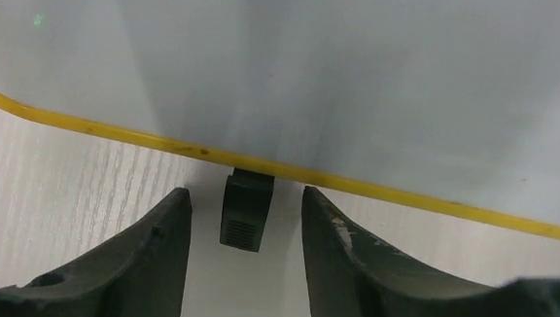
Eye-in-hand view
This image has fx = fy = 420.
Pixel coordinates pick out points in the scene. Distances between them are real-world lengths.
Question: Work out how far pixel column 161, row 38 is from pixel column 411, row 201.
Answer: Straight line: 8.7 centimeters.

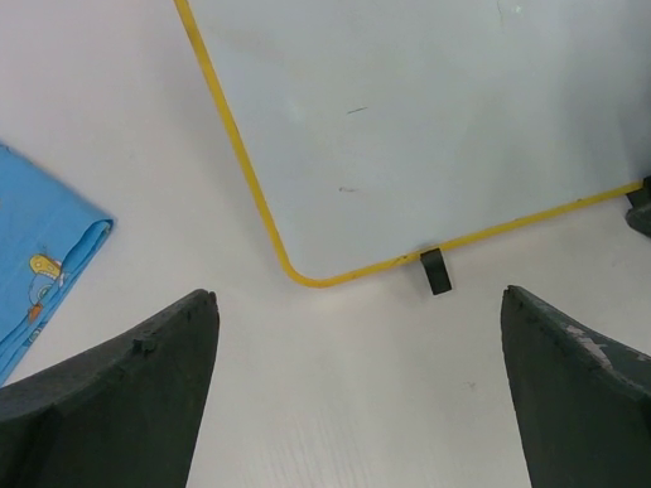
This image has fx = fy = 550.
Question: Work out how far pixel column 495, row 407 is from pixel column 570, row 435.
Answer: Straight line: 26.0 centimeters.

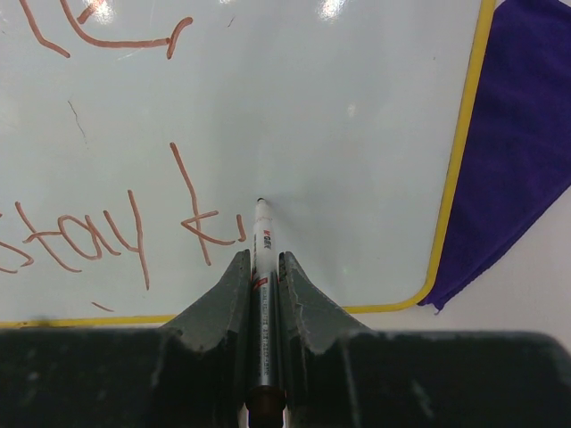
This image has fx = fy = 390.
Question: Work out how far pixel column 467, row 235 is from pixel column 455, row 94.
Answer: Straight line: 13.1 centimeters.

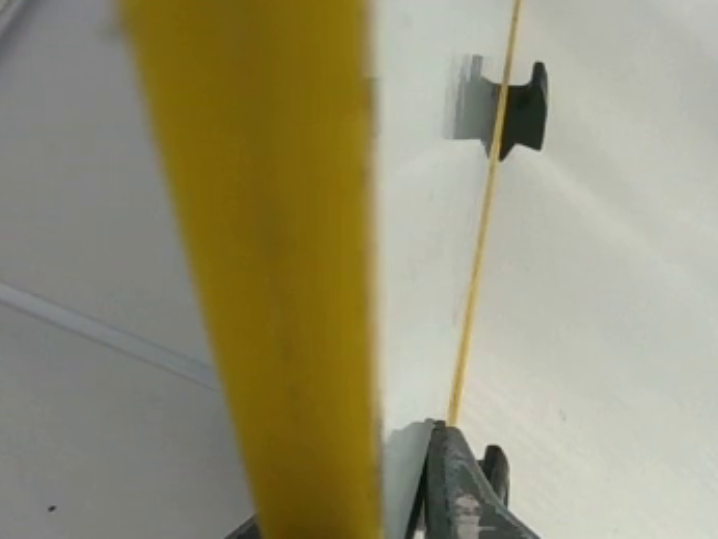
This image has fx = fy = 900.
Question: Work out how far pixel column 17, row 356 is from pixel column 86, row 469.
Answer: Straight line: 3.0 centimeters.

